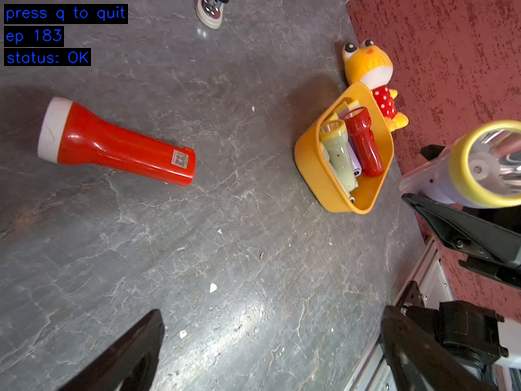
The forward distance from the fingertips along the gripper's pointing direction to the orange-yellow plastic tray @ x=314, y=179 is 25.7 cm.
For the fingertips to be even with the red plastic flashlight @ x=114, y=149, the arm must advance 12.1 cm.
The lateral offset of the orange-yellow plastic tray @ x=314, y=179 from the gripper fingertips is 6.6 cm right.
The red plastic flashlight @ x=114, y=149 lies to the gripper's left.
